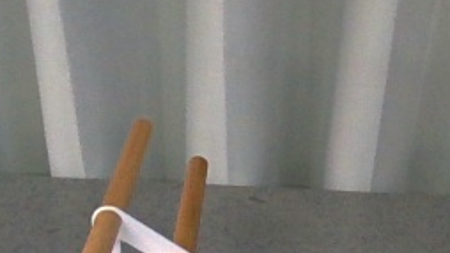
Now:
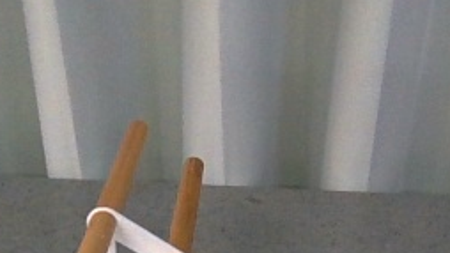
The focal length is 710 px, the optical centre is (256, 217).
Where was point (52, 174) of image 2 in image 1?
[55, 172]
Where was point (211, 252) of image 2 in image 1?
[214, 251]
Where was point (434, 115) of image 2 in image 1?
[438, 115]
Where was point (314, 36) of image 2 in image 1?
[318, 35]
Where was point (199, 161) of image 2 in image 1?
[203, 160]
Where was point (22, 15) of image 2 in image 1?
[26, 13]
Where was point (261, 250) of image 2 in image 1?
[264, 249]
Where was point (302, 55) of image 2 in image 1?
[305, 55]
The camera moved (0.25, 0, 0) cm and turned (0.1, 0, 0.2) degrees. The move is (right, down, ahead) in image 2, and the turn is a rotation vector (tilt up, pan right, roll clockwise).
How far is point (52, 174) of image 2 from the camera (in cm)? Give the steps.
Match in image 1: (55, 172)
Lens distortion: small
Corrected for the turn = (55, 172) rotated by (-0.1, 0, -0.2) degrees = (55, 174)
Disparity in x = 55 - 52 = 3 px, too small to triangulate
Estimated depth ≈ 72.1 cm
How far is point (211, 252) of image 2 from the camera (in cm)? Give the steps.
Match in image 1: (214, 251)
Lens distortion: small
Corrected for the turn = (214, 251) rotated by (-0.1, 0, -0.2) degrees = (214, 252)
Disparity in x = 214 - 211 = 3 px, too small to triangulate
Estimated depth ≈ 62.2 cm
